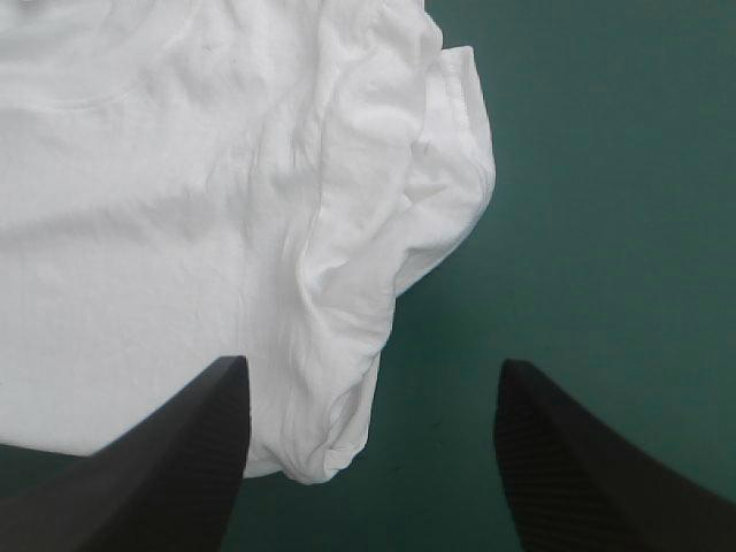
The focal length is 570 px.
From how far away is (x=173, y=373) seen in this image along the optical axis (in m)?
0.30

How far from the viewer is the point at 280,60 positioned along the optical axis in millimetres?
305

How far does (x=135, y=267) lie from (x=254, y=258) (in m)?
0.07

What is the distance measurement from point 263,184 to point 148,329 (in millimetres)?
99

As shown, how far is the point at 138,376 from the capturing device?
30.3 centimetres

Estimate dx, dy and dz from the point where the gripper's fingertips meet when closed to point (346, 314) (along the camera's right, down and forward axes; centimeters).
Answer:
(-1.1, 0.1, 16.5)

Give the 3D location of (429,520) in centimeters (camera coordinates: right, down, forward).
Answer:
(3.3, 14.2, 29.9)

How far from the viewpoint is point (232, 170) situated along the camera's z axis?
0.982 feet

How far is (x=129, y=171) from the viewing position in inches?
12.10

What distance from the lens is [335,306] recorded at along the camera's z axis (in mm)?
288

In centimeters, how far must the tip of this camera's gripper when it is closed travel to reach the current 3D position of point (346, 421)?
18.8

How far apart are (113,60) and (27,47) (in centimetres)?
4.9

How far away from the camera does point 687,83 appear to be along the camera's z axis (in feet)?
0.98

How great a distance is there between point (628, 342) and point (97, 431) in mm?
281

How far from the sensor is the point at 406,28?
0.892 ft

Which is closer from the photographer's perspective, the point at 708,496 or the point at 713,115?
the point at 708,496

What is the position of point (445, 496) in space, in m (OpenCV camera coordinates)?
(0.041, 0.129, 0.299)

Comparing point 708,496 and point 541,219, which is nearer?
point 708,496

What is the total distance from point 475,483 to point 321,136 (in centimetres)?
19.9

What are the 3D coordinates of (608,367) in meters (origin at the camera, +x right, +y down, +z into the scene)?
(0.125, 0.061, 0.296)

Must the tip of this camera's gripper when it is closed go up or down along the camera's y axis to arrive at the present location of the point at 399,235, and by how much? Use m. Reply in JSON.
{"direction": "up", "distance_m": 0.039}

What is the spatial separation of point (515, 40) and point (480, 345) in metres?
0.16

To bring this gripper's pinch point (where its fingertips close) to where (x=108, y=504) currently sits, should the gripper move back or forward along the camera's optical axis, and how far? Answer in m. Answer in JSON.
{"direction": "back", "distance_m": 0.054}

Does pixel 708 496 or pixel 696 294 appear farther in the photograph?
pixel 696 294

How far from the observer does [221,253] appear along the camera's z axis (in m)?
0.30
